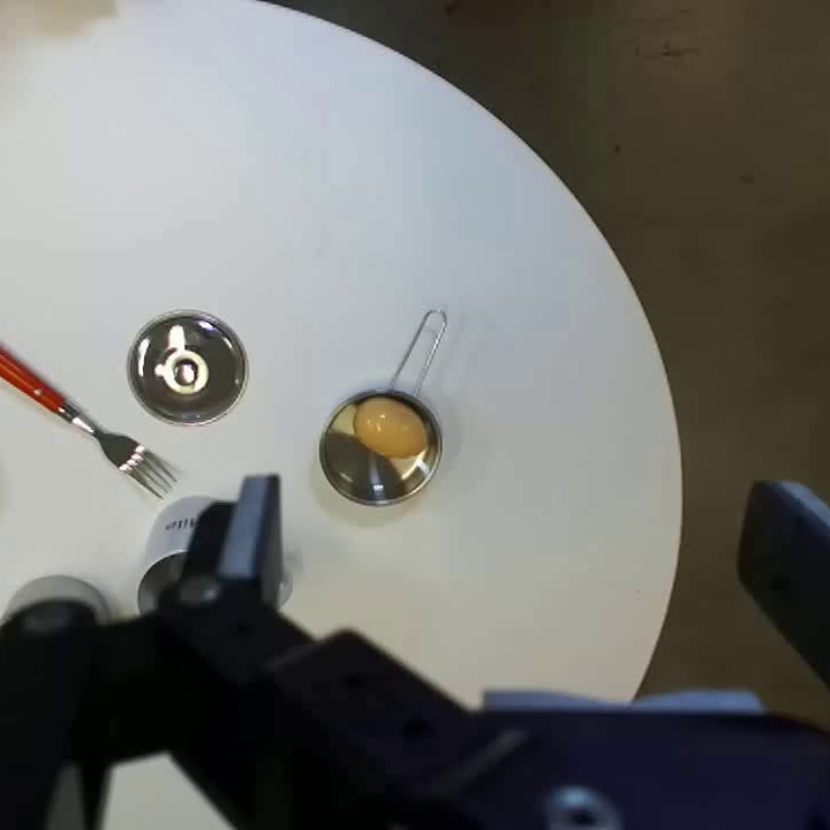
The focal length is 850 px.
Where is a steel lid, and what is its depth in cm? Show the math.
Pixel: (187, 355)
Edges: (127, 368), (247, 368)
Size in pixels = 247 − 127 = 120 px
Actual size ≈ 9.2 cm
Distance from the camera = focal length × actual size / size in pixels = 850 × 9.2 / 120 = 65.2 cm
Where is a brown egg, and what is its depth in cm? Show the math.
Pixel: (391, 430)
Edges: (354, 427), (425, 427)
Size in pixels = 425 − 354 = 71 px
Actual size ≈ 5.6 cm
Distance from the camera = focal length × actual size / size in pixels = 850 × 5.6 / 71 = 67.0 cm
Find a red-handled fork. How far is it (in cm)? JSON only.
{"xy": [141, 465], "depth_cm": 68.1}
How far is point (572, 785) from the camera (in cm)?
7.5
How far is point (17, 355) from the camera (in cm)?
64.9
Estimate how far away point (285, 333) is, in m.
0.661
